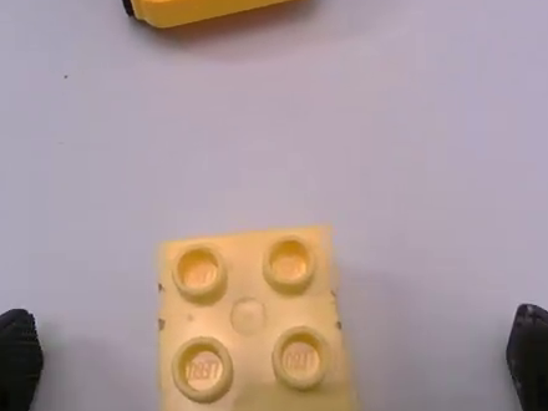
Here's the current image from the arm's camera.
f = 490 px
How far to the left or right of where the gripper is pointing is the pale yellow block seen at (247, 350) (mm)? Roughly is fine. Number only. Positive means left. 4
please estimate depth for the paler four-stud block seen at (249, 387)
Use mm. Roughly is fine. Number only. 79
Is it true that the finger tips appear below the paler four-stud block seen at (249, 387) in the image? no
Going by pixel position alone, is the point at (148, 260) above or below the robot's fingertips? above
